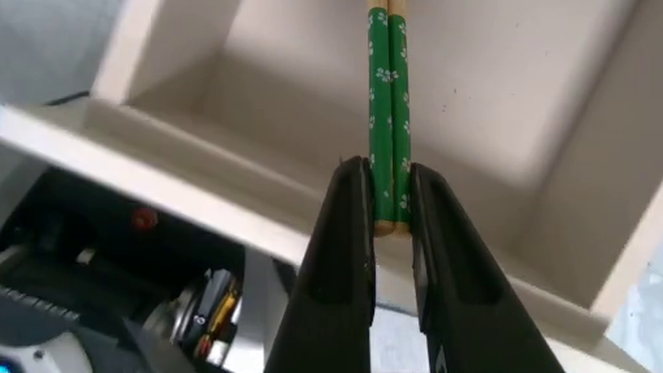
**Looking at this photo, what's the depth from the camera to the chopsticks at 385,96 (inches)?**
5.6 in

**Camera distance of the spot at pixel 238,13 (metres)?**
0.379 m

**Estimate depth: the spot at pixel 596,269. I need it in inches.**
11.0 in

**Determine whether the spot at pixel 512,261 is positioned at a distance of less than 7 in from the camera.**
no

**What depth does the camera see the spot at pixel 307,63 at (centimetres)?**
38.7 cm

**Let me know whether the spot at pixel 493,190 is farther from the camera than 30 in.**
no

